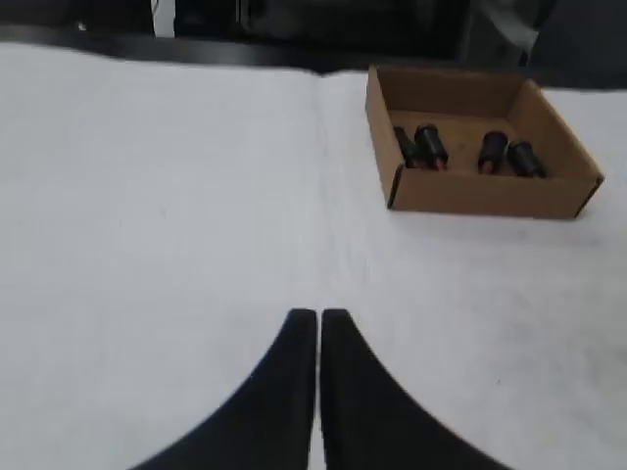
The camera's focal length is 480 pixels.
* **the point at (72,408) camera distance:** 23 cm
* **nearer of the cardboard box at (485,196) and the point at (518,388):** The point at (518,388)
* **viewer distance to the point at (451,259):** 33 cm
* **farthest of the point at (174,361) and the point at (498,94):** The point at (498,94)
* **3D dist the point at (451,259) to the cardboard box at (485,196):** 6 cm
* **camera range to the point at (104,398):** 23 cm
* **the point at (423,372) camera depth:** 26 cm
